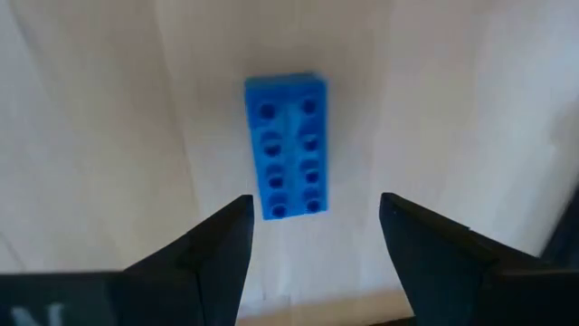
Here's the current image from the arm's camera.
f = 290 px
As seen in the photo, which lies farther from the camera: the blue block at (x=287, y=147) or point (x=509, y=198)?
That's point (x=509, y=198).

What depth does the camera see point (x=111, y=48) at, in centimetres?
Point (x=111, y=48) sits about 11.4 cm away.

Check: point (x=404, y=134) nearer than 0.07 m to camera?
No

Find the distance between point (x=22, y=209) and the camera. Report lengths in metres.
Somewhere near 0.135 m.

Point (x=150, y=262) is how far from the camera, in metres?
Maybe 0.061 m.

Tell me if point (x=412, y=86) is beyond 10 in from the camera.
No

